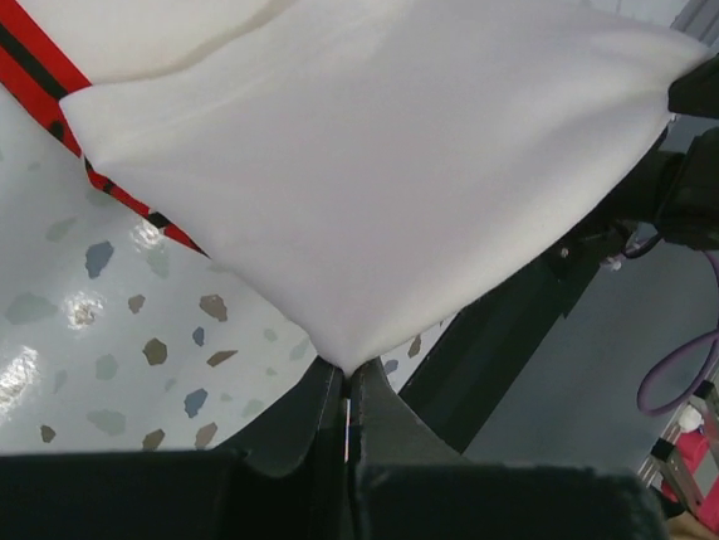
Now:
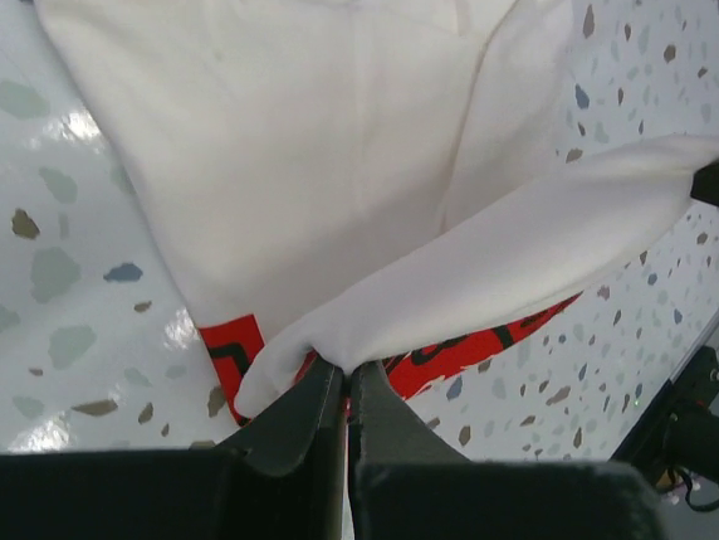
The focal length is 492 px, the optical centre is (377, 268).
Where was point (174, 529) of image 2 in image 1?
on the gripper
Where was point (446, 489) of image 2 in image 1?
on the gripper
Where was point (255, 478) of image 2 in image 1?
on the gripper
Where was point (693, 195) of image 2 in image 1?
moved
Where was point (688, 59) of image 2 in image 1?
out of view
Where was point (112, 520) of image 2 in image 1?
on the gripper
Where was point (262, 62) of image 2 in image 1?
out of view
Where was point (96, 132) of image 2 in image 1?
out of view
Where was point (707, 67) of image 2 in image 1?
out of view
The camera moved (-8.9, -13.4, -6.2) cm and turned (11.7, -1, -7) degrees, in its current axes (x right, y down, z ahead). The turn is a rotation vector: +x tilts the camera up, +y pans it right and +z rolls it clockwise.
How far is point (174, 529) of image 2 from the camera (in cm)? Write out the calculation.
In image 1: it moves with the camera, so can't triangulate
Depth by eye ≈ 3.0 cm
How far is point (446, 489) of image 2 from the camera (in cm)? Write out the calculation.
In image 1: it moves with the camera, so can't triangulate
Depth by eye ≈ 3.1 cm
